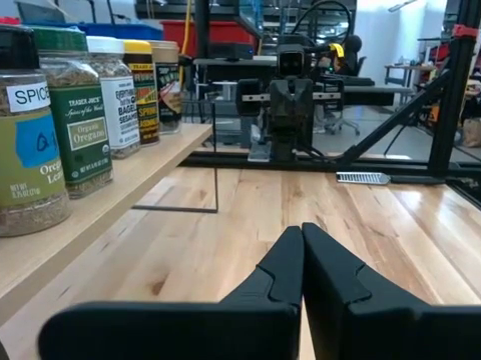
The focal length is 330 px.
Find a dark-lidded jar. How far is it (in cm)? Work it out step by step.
Location: (72, 75)
Endpoints: (60, 28), (95, 190)
Size in the image = sqrt((95 - 60)^2 + (190 - 28)^2) = 166 px
Real size ≈ 10.7 cm
Depth = focal length * real size / size in the image = 330 * 10.7 / 166 = 21.3 cm
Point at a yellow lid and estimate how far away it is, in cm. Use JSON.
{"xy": [136, 46], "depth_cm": 32.3}
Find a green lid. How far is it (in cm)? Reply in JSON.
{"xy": [54, 38], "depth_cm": 19.4}
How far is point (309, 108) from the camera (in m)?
0.569
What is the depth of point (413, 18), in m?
4.449
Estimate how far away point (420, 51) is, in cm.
452.2
